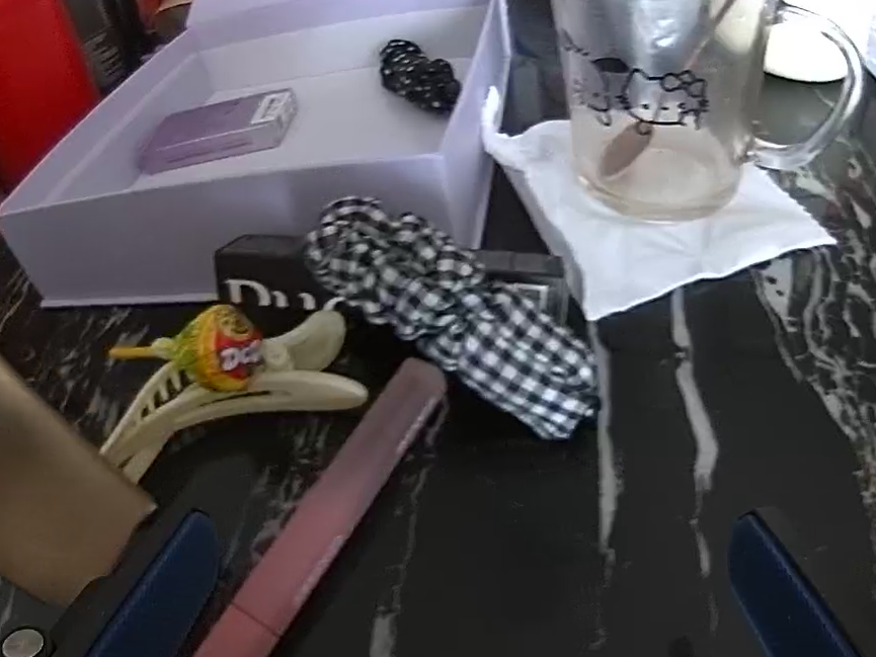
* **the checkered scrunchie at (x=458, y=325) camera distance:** 6.6 inches
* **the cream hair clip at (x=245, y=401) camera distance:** 7.5 inches
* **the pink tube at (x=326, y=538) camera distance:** 6.2 inches
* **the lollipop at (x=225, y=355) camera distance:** 6.7 inches
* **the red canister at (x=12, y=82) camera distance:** 11.4 inches
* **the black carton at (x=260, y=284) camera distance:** 7.8 inches
